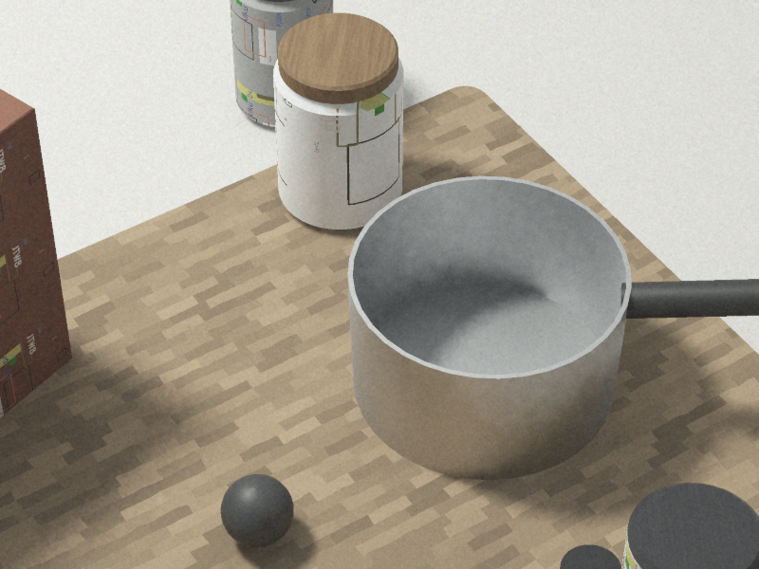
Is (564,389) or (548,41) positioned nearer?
(564,389)

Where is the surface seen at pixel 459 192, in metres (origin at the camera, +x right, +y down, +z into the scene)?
(0.050, -0.058, 1.363)

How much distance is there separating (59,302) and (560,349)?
1.039 ft

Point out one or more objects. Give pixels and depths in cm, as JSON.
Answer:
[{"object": "ball", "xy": [257, 510], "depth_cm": 124.7}, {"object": "jar", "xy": [339, 119], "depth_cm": 138.3}]

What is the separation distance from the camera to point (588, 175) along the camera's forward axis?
150.0 cm

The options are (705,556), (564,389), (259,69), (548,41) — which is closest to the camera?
(705,556)

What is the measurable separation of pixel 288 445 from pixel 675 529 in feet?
0.923

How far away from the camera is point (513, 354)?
54.25 inches

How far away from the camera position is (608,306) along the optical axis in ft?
4.443

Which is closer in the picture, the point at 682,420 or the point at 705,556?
the point at 705,556

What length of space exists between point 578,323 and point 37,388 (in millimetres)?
346

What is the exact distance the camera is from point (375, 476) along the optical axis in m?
1.313

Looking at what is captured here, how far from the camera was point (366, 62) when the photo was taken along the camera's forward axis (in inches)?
54.60

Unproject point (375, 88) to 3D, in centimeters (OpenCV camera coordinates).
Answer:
(-0.3, -12.5, 138.0)

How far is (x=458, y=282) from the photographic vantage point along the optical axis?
1.419m

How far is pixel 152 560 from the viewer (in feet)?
4.164

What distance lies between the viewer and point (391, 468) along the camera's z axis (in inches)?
51.89

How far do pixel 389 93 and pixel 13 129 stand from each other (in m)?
0.275
